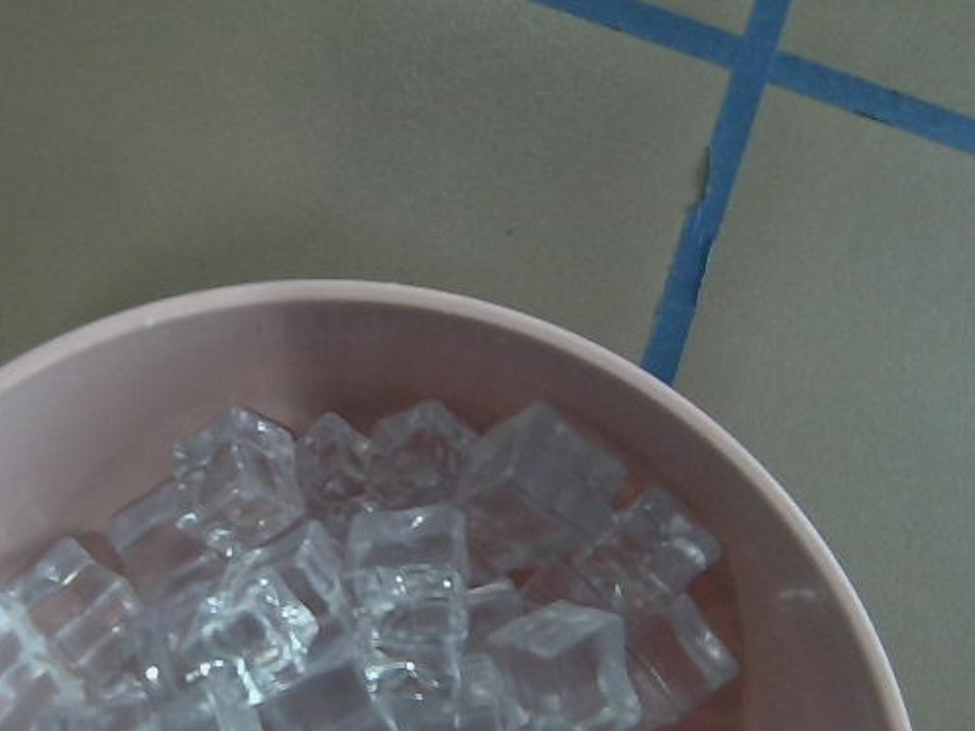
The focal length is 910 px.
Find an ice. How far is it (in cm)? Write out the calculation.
Pixel: (563, 653)
Opposite edges: (513, 697), (624, 658)
Apparent size = √((624 − 513)² + (697 − 658)²) = 118 px
Physical size ≈ 2.4 cm
Distance = focal length × physical size / apparent size = 910 × 2.4 / 118 = 18.5 cm
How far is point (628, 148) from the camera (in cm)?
25.2
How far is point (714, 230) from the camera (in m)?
0.253
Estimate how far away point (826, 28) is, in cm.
25.6
